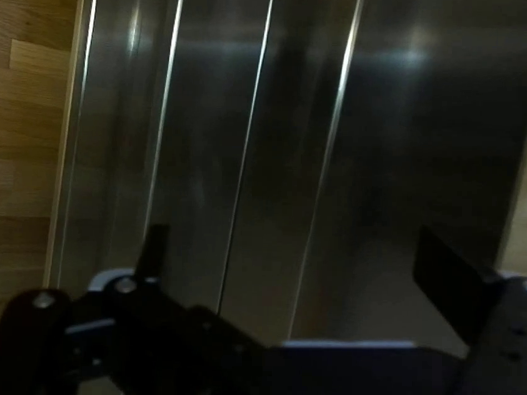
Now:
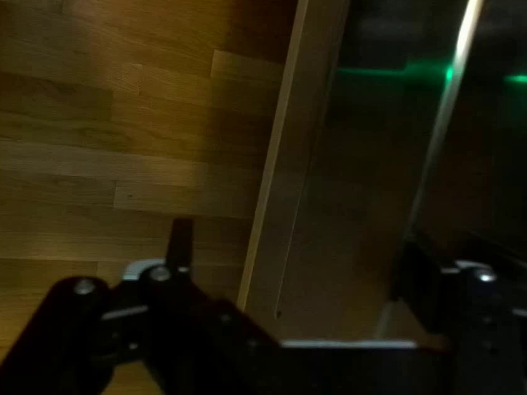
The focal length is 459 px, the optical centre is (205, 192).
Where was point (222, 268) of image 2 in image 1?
[42, 271]
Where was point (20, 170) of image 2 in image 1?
out of view
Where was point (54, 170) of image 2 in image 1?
out of view
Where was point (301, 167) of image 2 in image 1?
[82, 156]
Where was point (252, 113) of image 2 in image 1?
[63, 107]
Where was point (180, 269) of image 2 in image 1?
on the gripper
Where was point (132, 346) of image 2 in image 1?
on the gripper
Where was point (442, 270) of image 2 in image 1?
on the gripper
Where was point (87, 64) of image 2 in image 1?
out of view
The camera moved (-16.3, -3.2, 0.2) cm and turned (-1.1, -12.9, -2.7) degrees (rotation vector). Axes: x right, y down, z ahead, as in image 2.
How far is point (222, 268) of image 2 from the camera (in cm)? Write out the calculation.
In image 1: (42, 271)
Lens distortion: small
Without the rotation = (42, 271) rotated by (1.1, 12.9, 2.7) degrees = (149, 253)
Shift in x = 149 - 222 = -73 px
Pixels from centre = 149 - 205 = -56 px
Depth = (focal length * move right - pixels from centre * move ahead) / shift = (459 * (-16.3) - (-56) * 0.2) / (-73) = (-7481.7 - (-11.2)) / (-73) = -7470.5 / (-73) = 102.3 cm
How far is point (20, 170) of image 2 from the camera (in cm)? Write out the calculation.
In image 1: out of view, so can't triangulate
Depth by eye: about 82.8 cm
